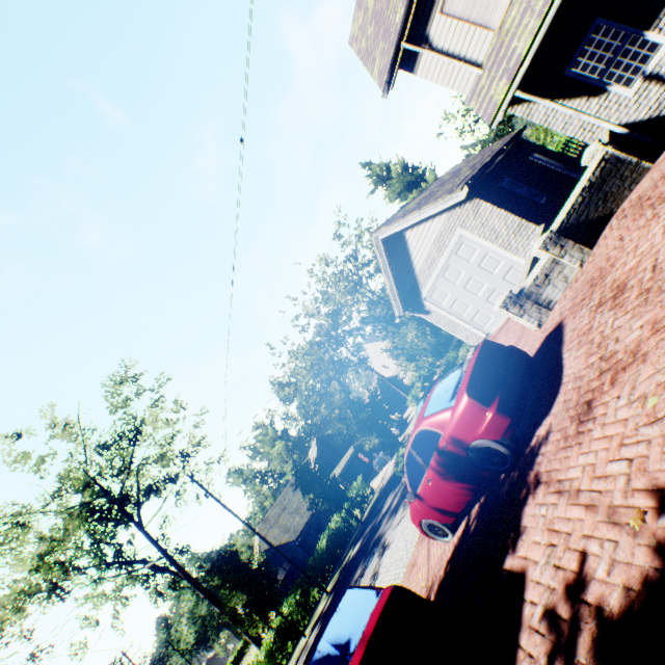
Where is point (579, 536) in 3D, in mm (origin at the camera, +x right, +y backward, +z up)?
(2209, -2977, -1828)

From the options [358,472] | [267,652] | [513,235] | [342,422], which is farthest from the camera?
[358,472]

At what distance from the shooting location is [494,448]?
5.11 meters

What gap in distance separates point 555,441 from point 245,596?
21494 mm

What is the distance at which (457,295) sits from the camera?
13.0 metres

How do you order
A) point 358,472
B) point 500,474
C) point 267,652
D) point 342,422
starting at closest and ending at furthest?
point 500,474, point 342,422, point 267,652, point 358,472

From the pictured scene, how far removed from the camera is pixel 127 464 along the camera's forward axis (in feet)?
80.7

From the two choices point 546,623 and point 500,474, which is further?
point 500,474

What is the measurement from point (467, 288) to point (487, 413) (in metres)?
8.73

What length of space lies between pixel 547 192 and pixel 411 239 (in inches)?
209

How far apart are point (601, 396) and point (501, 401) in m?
1.38

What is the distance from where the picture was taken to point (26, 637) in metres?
21.2

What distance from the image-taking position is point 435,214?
11.6 m

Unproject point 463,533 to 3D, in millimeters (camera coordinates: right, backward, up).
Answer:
(2449, -6195, -3746)

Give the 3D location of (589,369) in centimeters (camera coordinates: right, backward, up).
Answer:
(315, -408, -45)

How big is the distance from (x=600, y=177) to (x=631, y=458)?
6429 mm

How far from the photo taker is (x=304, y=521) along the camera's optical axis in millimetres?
34438

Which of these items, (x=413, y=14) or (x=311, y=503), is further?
(x=311, y=503)

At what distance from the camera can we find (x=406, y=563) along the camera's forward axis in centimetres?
1130

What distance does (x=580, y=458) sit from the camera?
11.4 feet

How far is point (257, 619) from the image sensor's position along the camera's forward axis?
62.0 feet

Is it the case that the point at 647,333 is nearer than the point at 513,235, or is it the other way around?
the point at 647,333

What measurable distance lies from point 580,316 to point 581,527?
136 inches
